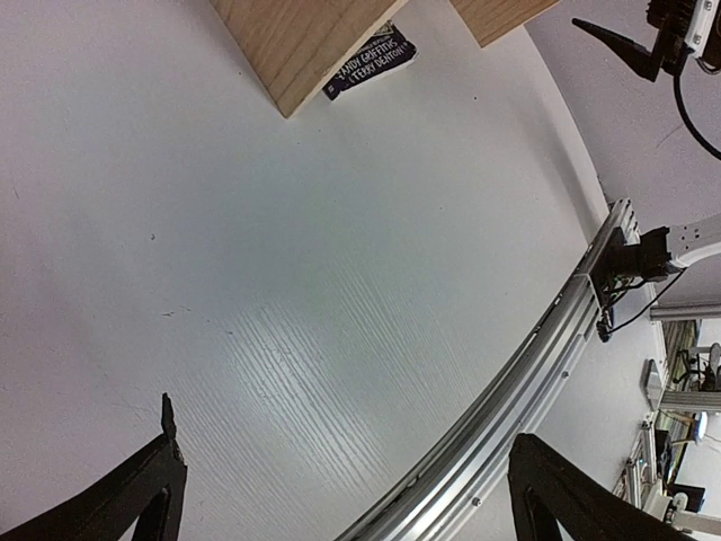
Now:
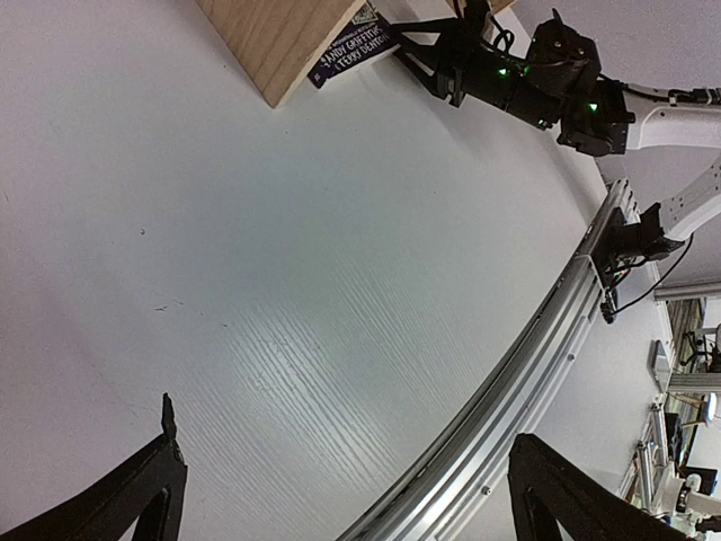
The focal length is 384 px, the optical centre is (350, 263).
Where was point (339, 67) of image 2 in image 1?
[353, 79]
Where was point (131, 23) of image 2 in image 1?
[147, 24]
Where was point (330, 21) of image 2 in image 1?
[350, 39]
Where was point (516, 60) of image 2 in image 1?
moved
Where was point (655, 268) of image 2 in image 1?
[652, 290]
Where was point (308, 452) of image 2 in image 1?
[305, 459]
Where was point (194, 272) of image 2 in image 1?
[202, 279]
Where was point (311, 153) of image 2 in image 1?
[322, 165]
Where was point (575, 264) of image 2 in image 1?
[574, 282]
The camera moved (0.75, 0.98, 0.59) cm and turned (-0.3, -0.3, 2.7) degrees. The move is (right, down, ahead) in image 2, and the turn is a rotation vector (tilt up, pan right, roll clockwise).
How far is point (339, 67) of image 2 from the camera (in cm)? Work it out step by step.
In image 1: (353, 79)
Lens distortion: too large to triangulate
Depth by eye ≈ 35.6 cm
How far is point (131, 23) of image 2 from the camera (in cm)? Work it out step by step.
In image 1: (147, 24)
Lens distortion: too large to triangulate
Depth by eye ≈ 27.7 cm
